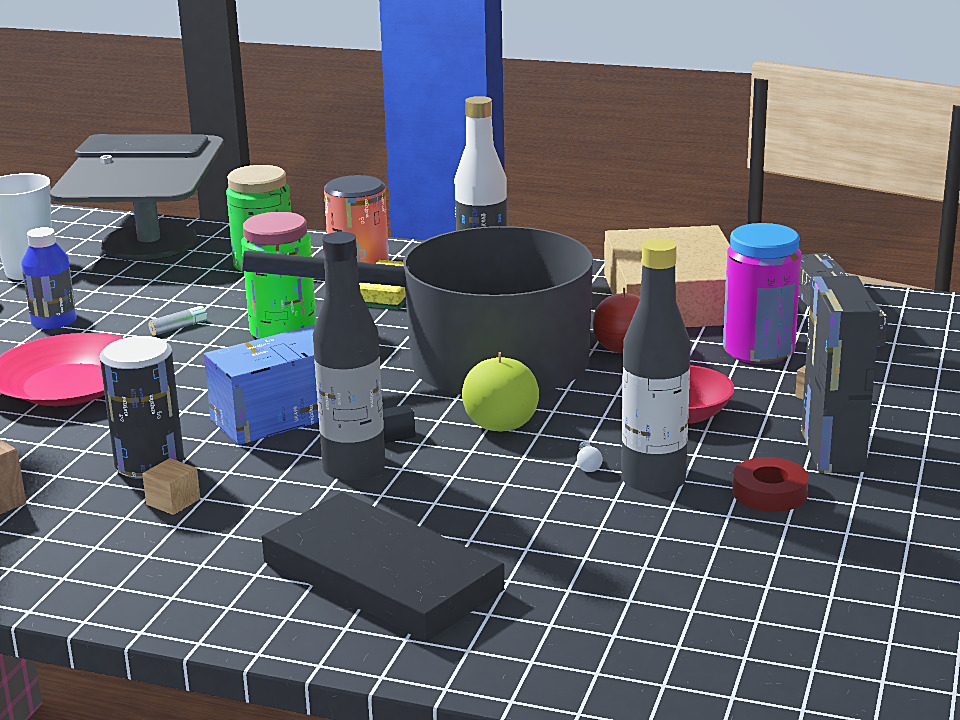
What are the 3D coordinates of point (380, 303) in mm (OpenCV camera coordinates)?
(-116, -66, 1880)

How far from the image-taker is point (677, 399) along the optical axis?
1442mm

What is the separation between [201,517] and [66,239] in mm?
781

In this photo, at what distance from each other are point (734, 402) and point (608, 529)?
0.930 feet

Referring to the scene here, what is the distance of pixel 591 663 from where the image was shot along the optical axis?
4.071ft

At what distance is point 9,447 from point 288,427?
27.5 cm

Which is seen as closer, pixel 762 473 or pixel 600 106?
pixel 762 473

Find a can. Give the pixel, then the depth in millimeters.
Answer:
(141, 404), 1486 millimeters

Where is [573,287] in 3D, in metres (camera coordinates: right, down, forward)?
(0.095, -0.074, 1.645)

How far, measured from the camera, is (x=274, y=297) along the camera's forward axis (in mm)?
1767

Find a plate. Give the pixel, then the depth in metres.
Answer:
(56, 369), 1.741 metres

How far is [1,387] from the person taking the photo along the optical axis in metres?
1.670

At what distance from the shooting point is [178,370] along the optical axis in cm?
174.0

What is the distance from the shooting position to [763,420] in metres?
1.601

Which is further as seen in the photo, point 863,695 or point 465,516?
point 465,516

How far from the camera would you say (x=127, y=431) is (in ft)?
4.915

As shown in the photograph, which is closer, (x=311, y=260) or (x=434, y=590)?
(x=434, y=590)

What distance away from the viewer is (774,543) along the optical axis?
139.2 centimetres

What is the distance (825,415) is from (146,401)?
623mm
